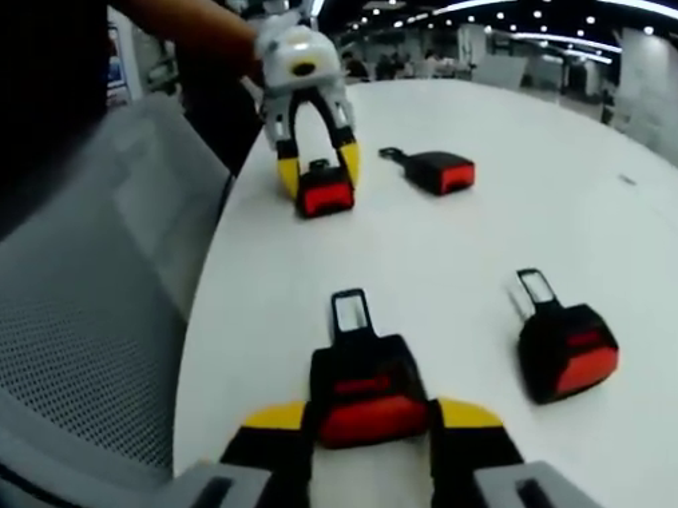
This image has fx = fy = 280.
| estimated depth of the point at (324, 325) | 0.16 meters |
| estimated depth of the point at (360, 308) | 0.17 meters |
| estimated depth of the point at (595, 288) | 0.14 meters |
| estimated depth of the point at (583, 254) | 0.17 meters |
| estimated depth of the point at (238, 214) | 0.30 meters |
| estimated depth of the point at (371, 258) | 0.20 meters |
